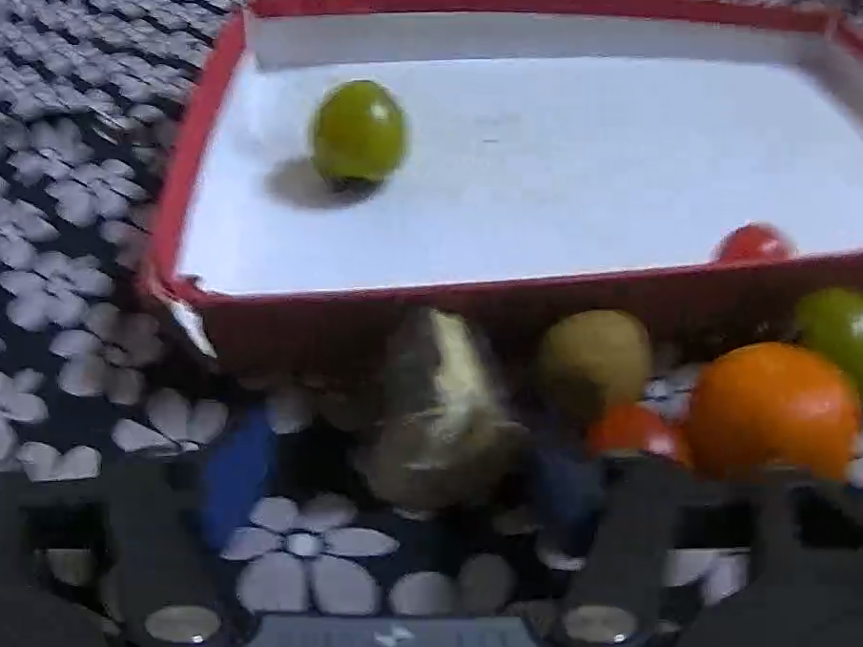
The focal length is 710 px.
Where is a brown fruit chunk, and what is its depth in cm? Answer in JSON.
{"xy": [444, 432], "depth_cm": 13.7}
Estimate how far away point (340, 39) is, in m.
0.313
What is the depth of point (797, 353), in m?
0.142
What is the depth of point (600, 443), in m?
0.140
